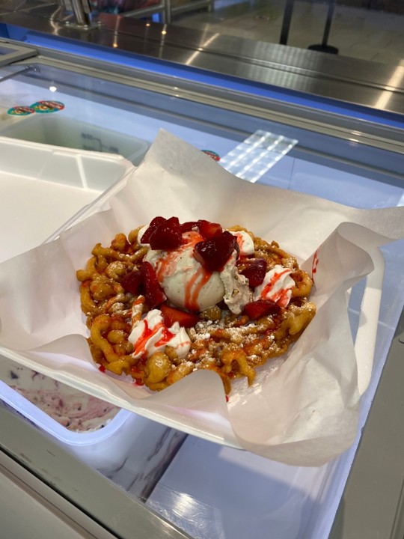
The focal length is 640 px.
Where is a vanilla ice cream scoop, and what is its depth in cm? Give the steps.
Position in the image: (186, 276)
Endpoints: (152, 249), (212, 306)
Size in the image = sqrt((212 - 152)^2 + (306 - 249)^2) = 83 px
Real size ≈ 6.5 cm
Depth = focal length * real size / size in the image = 640 * 6.5 / 83 = 50.1 cm
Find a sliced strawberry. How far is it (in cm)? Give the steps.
Position in the image: (152, 286)
Endpoints: (144, 262), (156, 306)
Size in the image = sqrt((156 - 144)^2 + (306 - 262)^2) = 46 px
Real size ≈ 3.6 cm
Depth = focal length * real size / size in the image = 640 * 3.6 / 46 = 50.1 cm
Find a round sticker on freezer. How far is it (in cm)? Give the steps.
Position in the image: (47, 106)
Endpoints: (31, 106), (63, 105)
Size in the image = sqrt((63 - 31)^2 + (106 - 105)^2) = 32 px
Real size ≈ 4.0 cm
Depth = focal length * real size / size in the image = 640 * 4.0 / 32 = 80.0 cm
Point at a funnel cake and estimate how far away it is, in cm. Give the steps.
Position in the image: (191, 302)
Endpoints: (81, 305), (312, 302)
Size in the image = sqrt((312 - 81)^2 + (305 - 302)^2) = 231 px
Real size ≈ 18.2 cm
Depth = focal length * real size / size in the image = 640 * 18.2 / 231 = 50.4 cm
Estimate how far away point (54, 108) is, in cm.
80.5
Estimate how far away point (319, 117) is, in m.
0.733
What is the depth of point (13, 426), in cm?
42.9
